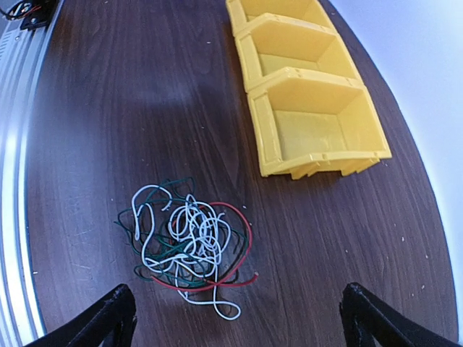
Q1. lateral delta fingertips to the yellow three-compartment bin at pixel x=315, y=121
[A] right by 125 mm [B] left by 125 mm
A1. A

Q2. Find the distance between the yellow three-compartment bin at pixel x=315, y=121 and the camera.
[A] 231 mm [B] 370 mm
A2. B

Q3. In the tool frame, what's the up-or-down component of the offset to the yellow three-compartment bin at pixel x=315, y=121 from the tool axis? A rough figure will do.
A3. up by 13 mm

